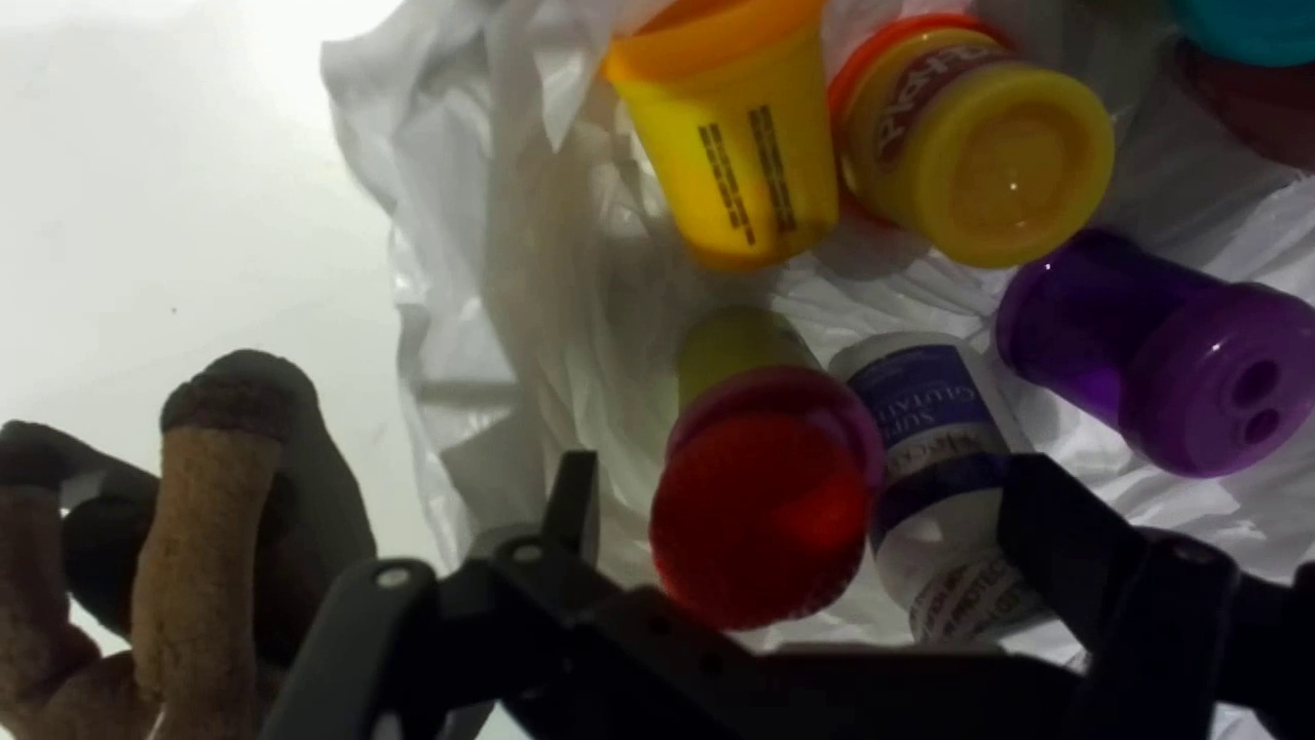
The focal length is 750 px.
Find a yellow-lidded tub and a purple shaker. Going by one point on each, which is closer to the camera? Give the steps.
Yellow-lidded tub: pixel (987, 154), depth ~ 14.5 cm
Purple shaker: pixel (1162, 349), depth ~ 16.7 cm
Depths: 14.5 < 16.7
Closer to the camera: yellow-lidded tub
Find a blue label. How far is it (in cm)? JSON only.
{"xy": [925, 412], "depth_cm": 18.0}
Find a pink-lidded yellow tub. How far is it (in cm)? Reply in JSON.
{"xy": [739, 345], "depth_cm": 18.8}
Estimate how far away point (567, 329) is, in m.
0.21
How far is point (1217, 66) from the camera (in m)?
0.17
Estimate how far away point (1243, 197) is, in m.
0.20
